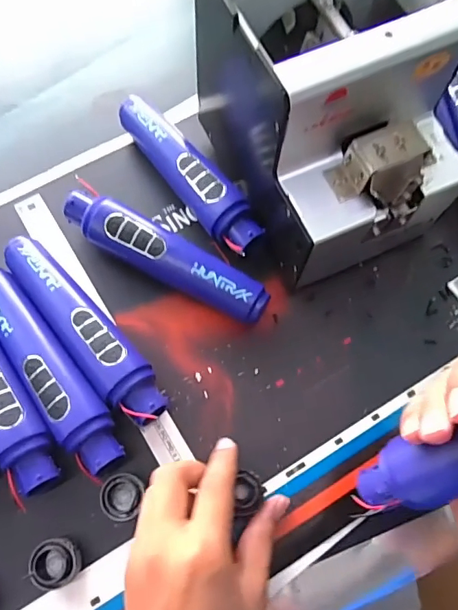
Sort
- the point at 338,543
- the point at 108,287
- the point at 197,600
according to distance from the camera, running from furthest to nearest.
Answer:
1. the point at 108,287
2. the point at 338,543
3. the point at 197,600

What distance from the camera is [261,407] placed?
0.343 meters

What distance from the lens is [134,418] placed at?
0.307 meters

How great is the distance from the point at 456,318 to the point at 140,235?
0.252 meters

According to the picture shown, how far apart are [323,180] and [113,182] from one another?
0.195 meters

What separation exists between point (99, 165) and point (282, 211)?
187 mm

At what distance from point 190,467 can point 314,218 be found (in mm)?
179

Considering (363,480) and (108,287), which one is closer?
(363,480)

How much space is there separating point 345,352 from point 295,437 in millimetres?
78

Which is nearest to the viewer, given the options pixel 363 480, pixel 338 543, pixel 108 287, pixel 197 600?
pixel 197 600

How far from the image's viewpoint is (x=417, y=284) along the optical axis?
0.385 m

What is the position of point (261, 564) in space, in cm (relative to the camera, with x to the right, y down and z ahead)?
(2.0, 15.7, 27.3)

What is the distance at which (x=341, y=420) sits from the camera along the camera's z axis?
1.115ft

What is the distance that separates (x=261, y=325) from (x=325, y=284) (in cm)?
6.4

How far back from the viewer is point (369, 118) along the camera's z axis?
0.336 m

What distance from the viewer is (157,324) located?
1.202ft

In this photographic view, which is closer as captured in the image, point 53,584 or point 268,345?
point 53,584

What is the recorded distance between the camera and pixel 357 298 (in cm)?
37.9

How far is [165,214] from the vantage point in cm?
40.4

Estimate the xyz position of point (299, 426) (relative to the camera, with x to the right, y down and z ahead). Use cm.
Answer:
(5.1, 8.9, 33.8)

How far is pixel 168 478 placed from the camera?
27.7 cm

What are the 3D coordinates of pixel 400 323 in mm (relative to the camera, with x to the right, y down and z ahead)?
(134, 16, 374)

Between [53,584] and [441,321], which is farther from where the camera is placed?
[441,321]
